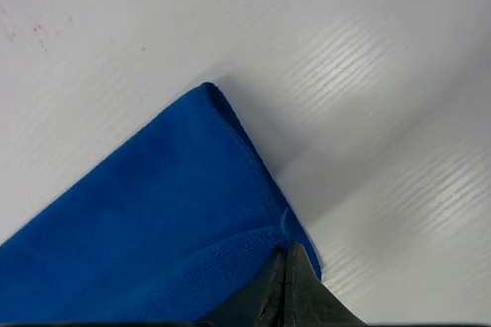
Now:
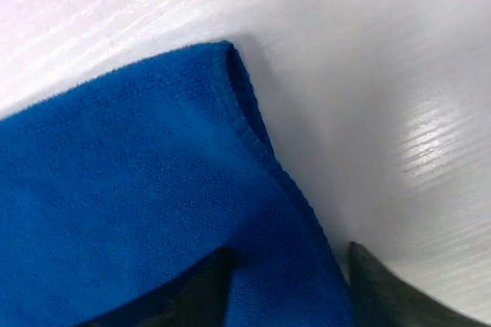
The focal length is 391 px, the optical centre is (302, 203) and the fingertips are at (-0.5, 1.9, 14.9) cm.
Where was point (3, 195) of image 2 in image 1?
[93, 220]
